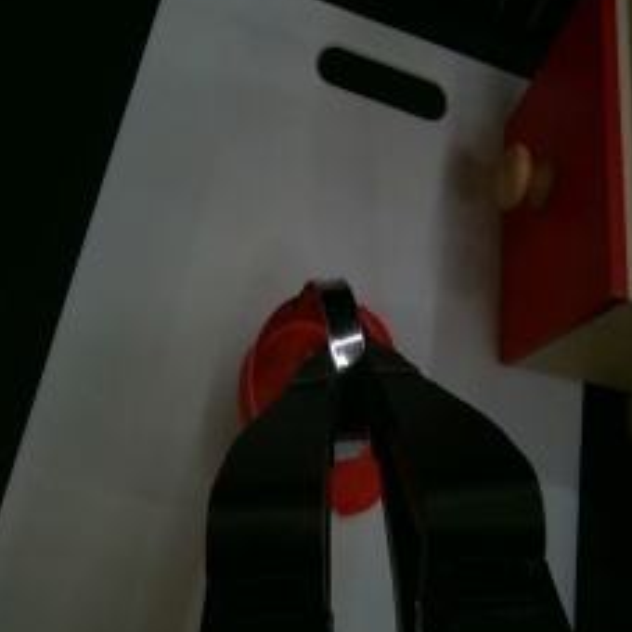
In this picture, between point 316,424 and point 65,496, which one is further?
point 65,496

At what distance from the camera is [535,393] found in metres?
0.253

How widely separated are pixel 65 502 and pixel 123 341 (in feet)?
0.215

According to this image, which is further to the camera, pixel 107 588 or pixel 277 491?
pixel 107 588

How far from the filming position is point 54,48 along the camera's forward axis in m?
0.275

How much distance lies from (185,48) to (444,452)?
0.270 m

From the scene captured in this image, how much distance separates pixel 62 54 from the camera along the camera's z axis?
0.902 ft

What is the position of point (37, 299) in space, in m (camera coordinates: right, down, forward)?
(-0.154, -0.007, 0.242)

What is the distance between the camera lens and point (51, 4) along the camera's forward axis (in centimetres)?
28.1

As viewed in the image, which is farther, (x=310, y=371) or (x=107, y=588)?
(x=107, y=588)

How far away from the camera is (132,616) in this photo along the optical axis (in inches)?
8.22

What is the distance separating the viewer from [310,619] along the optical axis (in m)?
0.068

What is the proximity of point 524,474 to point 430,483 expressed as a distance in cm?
1.6

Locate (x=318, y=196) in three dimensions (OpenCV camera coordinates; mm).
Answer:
(2, -55, 267)

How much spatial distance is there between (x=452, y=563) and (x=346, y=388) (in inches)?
2.22

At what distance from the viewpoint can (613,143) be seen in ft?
0.605

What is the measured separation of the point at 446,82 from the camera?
11.61 inches

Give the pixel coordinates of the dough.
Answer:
[282, 380]
